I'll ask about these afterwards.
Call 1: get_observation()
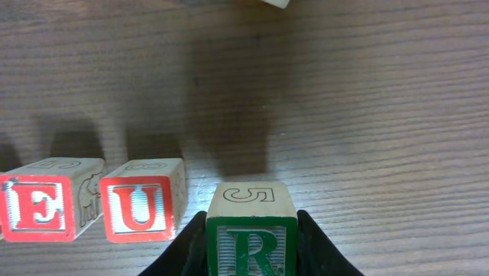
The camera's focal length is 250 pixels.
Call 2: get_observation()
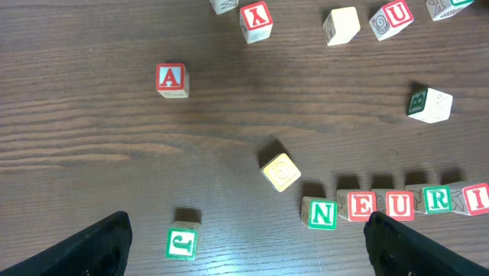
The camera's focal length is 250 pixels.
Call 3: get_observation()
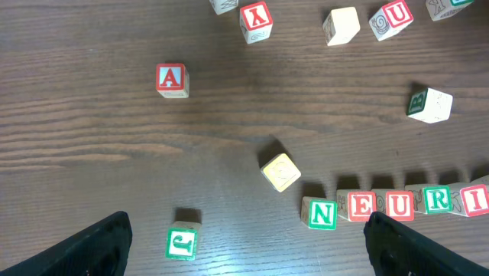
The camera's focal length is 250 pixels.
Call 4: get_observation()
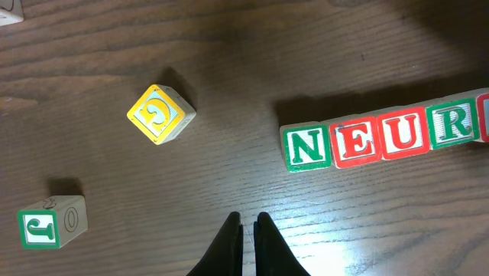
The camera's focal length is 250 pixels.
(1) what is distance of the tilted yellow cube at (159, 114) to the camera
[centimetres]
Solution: It's about 16.4cm away.
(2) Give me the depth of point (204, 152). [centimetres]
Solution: That's 19.7cm.
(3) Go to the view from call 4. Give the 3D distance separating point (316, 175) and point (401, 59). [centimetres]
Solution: It's about 10.4cm.
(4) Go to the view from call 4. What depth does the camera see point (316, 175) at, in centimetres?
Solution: It's 19.4cm away.
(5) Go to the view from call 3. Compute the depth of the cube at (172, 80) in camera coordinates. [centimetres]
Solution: Somewhere near 26.5cm.
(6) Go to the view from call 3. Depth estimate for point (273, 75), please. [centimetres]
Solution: Estimated at 30.3cm.
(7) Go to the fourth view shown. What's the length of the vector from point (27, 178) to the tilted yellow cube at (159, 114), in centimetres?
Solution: I get 14.6cm.
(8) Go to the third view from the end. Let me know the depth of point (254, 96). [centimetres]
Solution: 29.9cm or so.
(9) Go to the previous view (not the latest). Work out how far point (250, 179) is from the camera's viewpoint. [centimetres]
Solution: I'd say 28.8cm.
